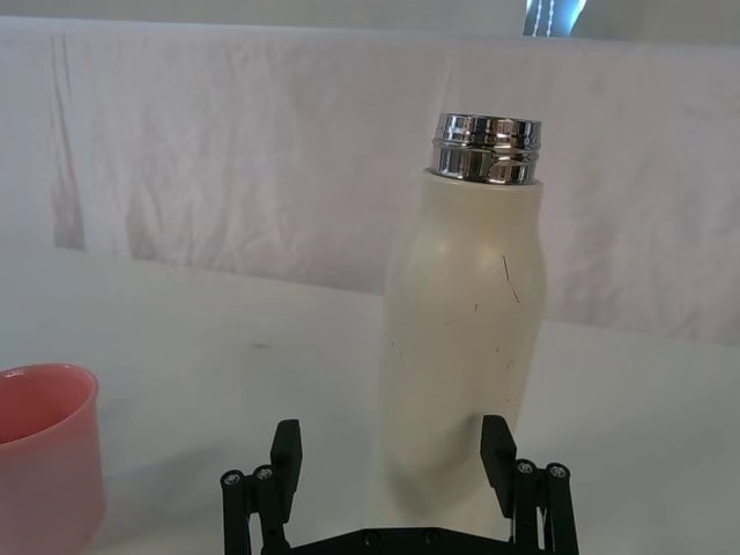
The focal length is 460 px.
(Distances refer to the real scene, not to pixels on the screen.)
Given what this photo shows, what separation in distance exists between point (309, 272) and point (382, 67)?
0.960 feet

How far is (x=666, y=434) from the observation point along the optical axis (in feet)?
1.199

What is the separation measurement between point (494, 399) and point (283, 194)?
1.639ft

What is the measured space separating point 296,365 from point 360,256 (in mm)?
259

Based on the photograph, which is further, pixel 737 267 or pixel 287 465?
pixel 737 267

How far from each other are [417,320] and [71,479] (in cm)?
18.9

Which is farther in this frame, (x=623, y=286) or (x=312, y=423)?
(x=623, y=286)

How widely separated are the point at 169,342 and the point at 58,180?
45.4 cm

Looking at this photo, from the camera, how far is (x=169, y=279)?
0.578m

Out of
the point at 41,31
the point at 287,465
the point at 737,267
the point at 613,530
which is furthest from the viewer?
the point at 41,31

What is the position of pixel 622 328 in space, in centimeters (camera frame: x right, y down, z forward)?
(34.0, 6.5, 60.6)

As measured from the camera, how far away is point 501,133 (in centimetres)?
18.0

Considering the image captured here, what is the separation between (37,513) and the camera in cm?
21.5

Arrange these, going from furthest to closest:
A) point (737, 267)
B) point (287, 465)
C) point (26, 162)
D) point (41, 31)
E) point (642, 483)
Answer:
point (26, 162) > point (41, 31) > point (737, 267) > point (642, 483) > point (287, 465)

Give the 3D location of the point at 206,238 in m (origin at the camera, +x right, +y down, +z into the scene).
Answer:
(-0.245, -0.063, 0.688)

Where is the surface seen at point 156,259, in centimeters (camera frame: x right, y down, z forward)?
(-33.6, -3.3, 72.0)

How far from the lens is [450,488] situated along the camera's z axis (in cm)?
21.7

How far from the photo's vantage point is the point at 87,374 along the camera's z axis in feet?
0.801

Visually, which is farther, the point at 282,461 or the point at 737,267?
the point at 737,267

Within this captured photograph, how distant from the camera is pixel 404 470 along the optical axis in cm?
22.4

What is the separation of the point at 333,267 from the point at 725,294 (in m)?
0.509

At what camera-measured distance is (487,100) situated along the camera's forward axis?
540mm

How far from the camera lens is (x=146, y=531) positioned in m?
0.253
